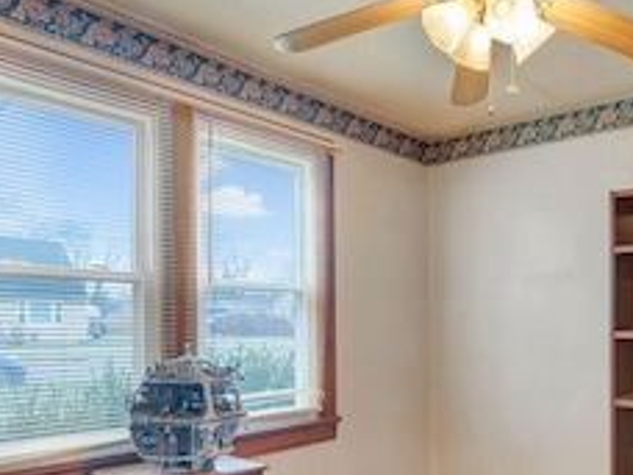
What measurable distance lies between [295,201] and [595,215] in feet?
5.31

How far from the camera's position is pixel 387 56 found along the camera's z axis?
3.04 metres

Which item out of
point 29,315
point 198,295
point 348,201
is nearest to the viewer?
point 29,315

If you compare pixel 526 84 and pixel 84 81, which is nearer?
pixel 84 81

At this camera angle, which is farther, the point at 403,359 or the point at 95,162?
the point at 403,359

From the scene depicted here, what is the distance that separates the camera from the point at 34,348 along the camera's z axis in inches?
100

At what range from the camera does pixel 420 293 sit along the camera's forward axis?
13.5 ft

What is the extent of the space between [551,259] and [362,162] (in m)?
1.22

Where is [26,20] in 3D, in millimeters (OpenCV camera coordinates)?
(-981, -735, 2622)

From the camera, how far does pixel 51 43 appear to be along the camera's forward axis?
267 centimetres

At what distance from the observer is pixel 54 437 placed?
2554 mm

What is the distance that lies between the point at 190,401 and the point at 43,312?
2.03 ft

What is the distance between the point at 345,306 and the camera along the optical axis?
11.9 feet

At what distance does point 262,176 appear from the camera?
11.1 feet

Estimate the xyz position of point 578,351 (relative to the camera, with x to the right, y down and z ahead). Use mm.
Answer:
(1472, 639, 3370)

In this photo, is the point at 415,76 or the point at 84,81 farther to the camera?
the point at 415,76

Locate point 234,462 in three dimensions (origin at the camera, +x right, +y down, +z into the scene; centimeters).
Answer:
(-31, 94, 266)

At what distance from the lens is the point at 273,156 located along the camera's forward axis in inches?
135

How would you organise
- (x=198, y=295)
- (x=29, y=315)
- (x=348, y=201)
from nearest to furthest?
(x=29, y=315) < (x=198, y=295) < (x=348, y=201)

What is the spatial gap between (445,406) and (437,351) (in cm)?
36

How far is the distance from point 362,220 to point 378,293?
1.43ft

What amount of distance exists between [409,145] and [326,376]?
5.13ft

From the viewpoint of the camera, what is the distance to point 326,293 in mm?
3499
